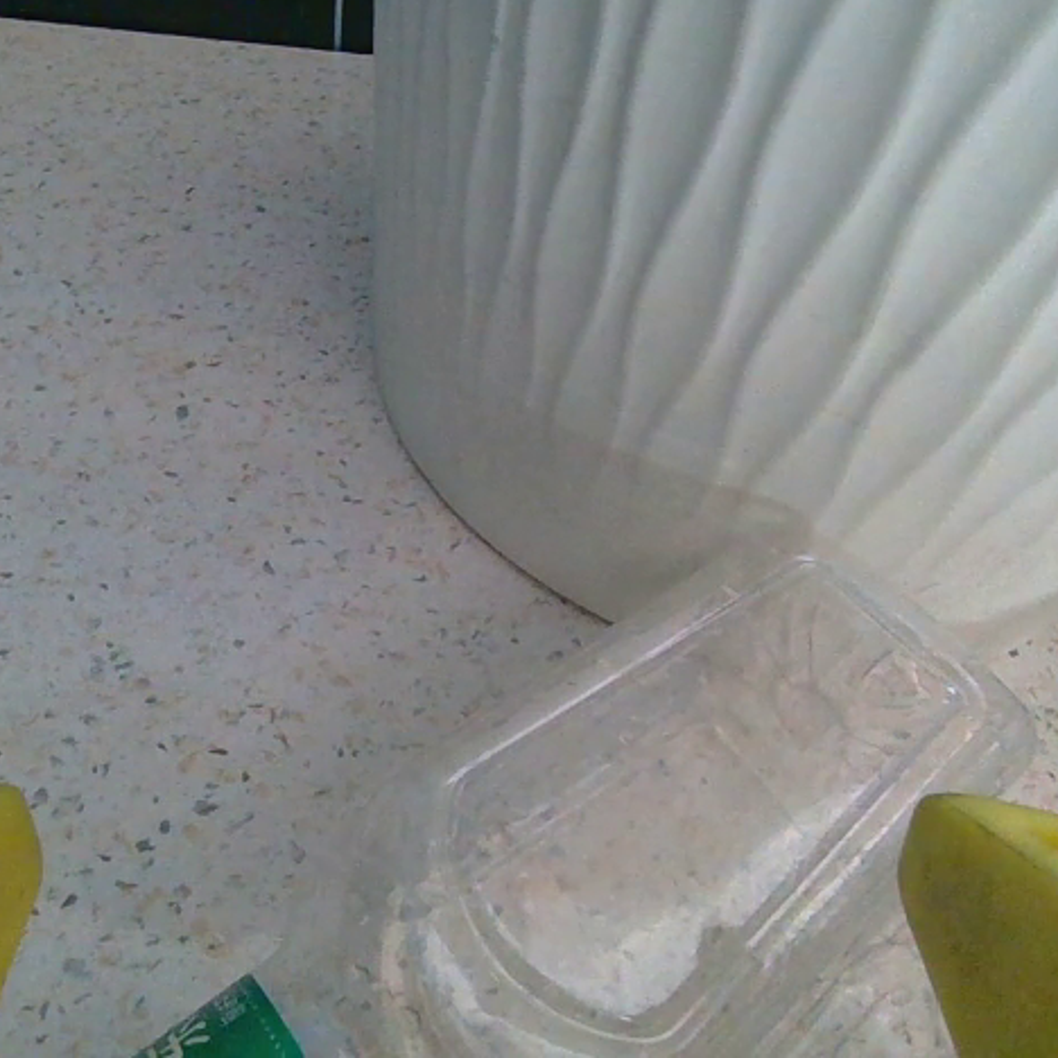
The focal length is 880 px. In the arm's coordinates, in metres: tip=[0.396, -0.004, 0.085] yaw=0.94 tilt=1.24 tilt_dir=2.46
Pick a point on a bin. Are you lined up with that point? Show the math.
Bin: pixel (794, 270)
Where the gripper would land if lowered vertically: (402, 1019)
Error right in the picture ≈ 0.044 m
Error up in the picture ≈ 0.074 m
Picture right, in the arm's axes = (cos(yaw), sin(yaw)) = (cos(0.94), sin(0.94)) = (0.590, 0.808)
Picture up, in the arm's axes = (-sin(yaw), cos(yaw)) = (-0.808, 0.590)
Move = error right × picture right + error up × picture up = 0.044 × (0.590, 0.808) + 0.074 × (-0.808, 0.590) = (-0.034, 0.079) m
New position = tip + move = (0.396, -0.004) + (-0.034, 0.079) = (0.362, 0.075) m
Distance to move = √((-0.034)² + 0.079²) = 0.086 m
Lined up (within 0.02 m)? 0.086 ≥ 0.02, so no
